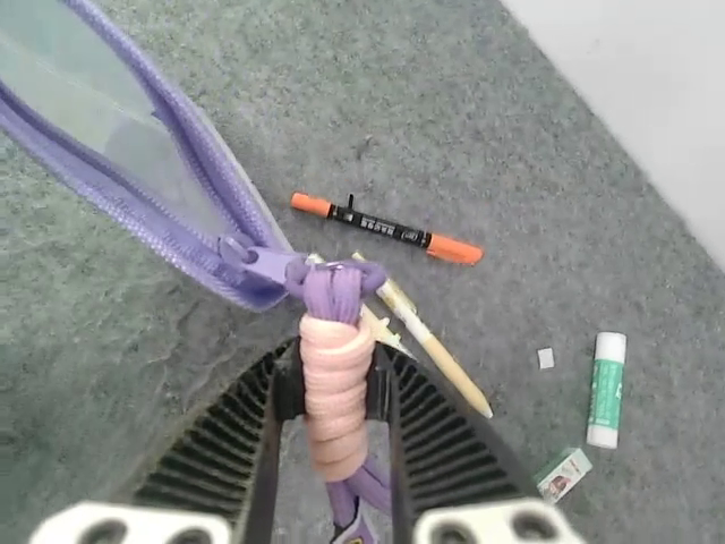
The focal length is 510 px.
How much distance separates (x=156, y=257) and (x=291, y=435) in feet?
0.467

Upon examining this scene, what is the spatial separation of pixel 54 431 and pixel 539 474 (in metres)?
0.302

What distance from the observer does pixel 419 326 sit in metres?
0.358

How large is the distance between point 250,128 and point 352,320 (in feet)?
0.917

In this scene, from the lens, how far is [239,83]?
0.380 meters

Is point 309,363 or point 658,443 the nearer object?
point 309,363

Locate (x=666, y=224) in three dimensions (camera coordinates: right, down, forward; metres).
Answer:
(0.260, -0.035, 0.435)

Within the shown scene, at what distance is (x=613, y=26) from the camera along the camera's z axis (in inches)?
16.04

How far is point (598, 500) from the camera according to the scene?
35.6 cm

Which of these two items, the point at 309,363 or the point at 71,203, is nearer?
the point at 309,363

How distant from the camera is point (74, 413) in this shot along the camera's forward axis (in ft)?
0.976

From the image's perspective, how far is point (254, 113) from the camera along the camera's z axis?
376 mm

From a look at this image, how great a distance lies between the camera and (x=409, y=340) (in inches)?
14.01

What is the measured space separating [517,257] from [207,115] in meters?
0.251

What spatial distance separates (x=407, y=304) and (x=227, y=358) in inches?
4.95

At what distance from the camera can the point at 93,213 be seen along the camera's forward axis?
33.1 cm

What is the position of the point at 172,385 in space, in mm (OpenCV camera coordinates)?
(-112, 72, 314)

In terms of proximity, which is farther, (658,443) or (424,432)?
(658,443)

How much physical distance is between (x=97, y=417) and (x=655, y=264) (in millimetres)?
421

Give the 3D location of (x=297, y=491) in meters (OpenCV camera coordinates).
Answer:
(-0.036, 0.136, 0.314)

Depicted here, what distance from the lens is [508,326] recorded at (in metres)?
0.376
